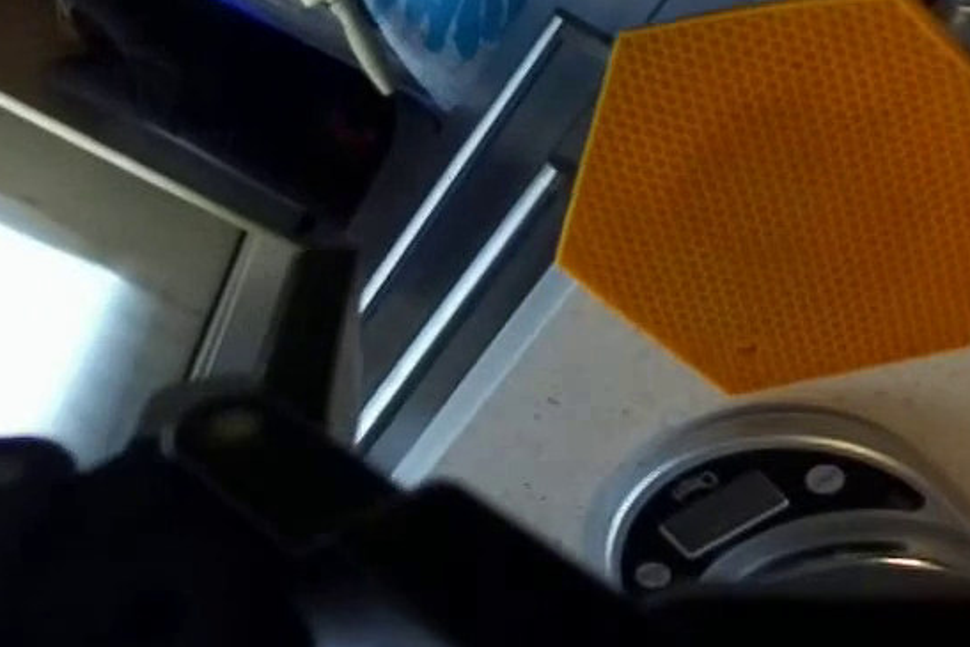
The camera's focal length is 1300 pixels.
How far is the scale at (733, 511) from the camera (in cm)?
52.7
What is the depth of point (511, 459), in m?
0.560
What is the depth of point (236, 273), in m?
1.265
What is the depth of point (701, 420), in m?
0.538
